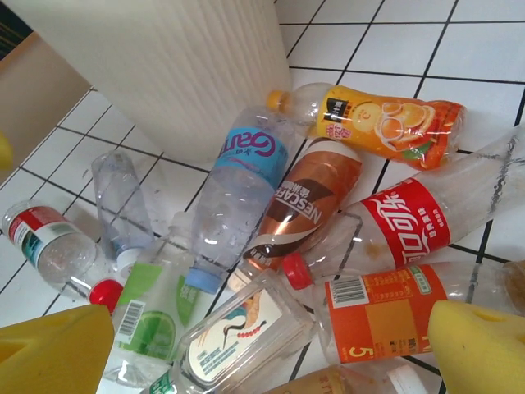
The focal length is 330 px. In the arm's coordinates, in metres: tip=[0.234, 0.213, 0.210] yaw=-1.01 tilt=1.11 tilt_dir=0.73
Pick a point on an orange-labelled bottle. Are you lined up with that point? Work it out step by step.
Orange-labelled bottle: pixel (385, 311)
Where the gripper would land if lowered straight down: (342, 380)
Error right in the picture ~ 0.034 m
Error up in the picture ~ 0.038 m
Picture right, in the arm's axes = (cos(yaw), sin(yaw)) = (cos(-1.01), sin(-1.01)) = (0.532, -0.847)
Picture up, in the arm's axes = (-sin(yaw), cos(yaw)) = (0.847, 0.532)
Move = error right * picture right + error up * picture up = 0.034 * (0.532, -0.847) + 0.038 * (0.847, 0.532) = (0.050, -0.009) m
Target = tip + move = (0.234, 0.213) + (0.050, -0.009) = (0.284, 0.204) m
Distance to move = sqrt(0.050**2 + (-0.009)**2) = 0.051 m
Lined up (within 0.02 m)? 0.051 >= 0.02, so no
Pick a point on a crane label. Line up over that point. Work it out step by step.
Crane label: pixel (246, 332)
Where the gripper would land if lowered straight down: (342, 380)
Error right in the picture ~ -0.063 m
Error up in the picture ~ 0.033 m
Picture right, in the arm's axes = (cos(yaw), sin(yaw)) = (cos(-1.01), sin(-1.01)) = (0.532, -0.847)
Picture up, in the arm's axes = (-sin(yaw), cos(yaw)) = (0.847, 0.532)
Move = error right * picture right + error up * picture up = -0.063 * (0.532, -0.847) + 0.033 * (0.847, 0.532) = (-0.006, 0.071) m
Target = tip + move = (0.234, 0.213) + (-0.006, 0.071) = (0.228, 0.284) m
Distance to move = sqrt((-0.006)**2 + 0.071**2) = 0.071 m
Lined up to begin with (within 0.02 m)? 0.071 >= 0.02, so no
